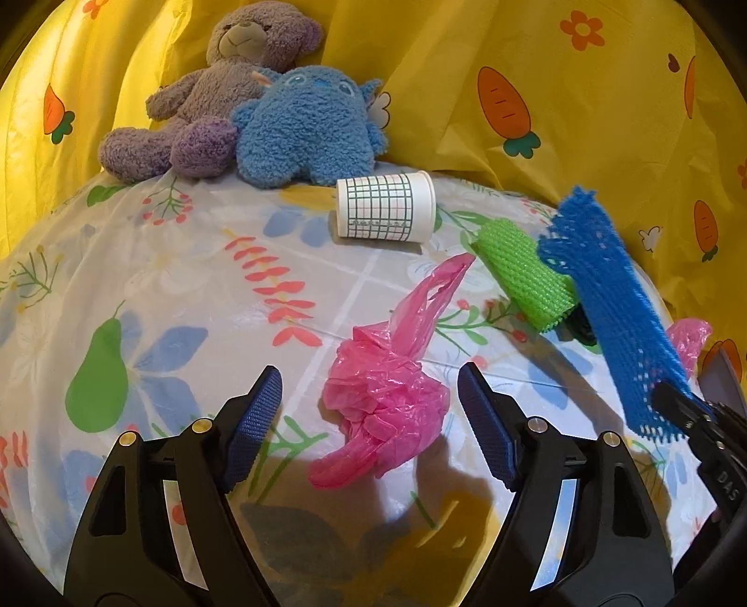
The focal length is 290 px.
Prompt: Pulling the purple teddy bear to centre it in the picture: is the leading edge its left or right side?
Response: right

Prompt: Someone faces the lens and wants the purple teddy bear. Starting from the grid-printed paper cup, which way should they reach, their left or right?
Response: right

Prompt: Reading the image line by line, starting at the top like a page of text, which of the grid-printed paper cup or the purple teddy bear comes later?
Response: the grid-printed paper cup

